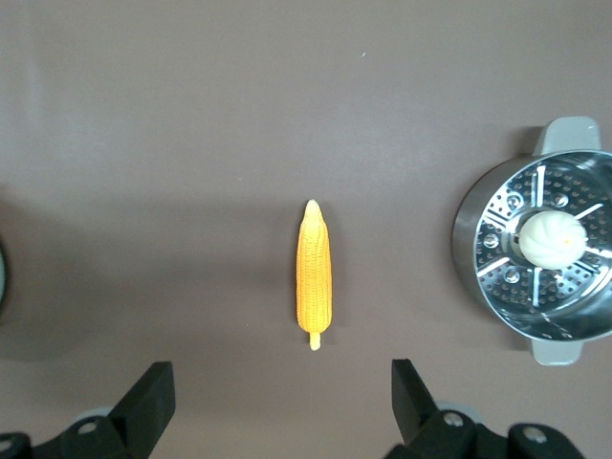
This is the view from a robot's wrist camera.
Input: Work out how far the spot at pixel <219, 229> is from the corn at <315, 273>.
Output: 156 mm
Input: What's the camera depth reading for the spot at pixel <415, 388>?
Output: 123 mm
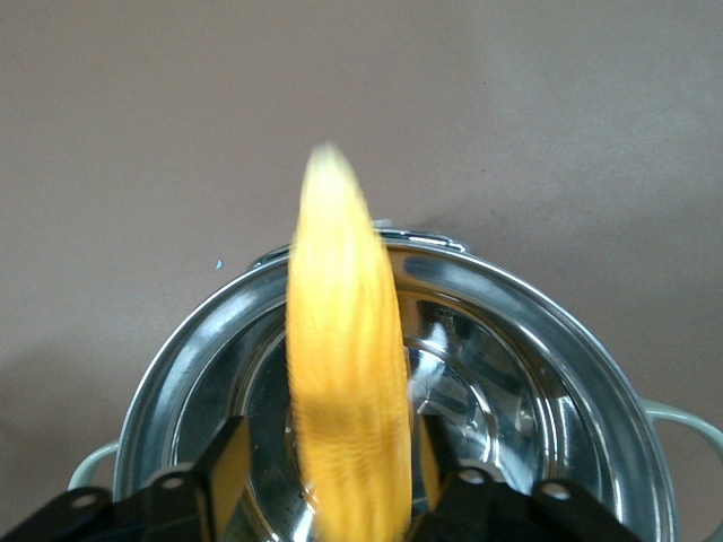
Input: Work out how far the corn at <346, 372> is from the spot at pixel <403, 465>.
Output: 53 mm
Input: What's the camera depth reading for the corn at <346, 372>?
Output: 173 mm
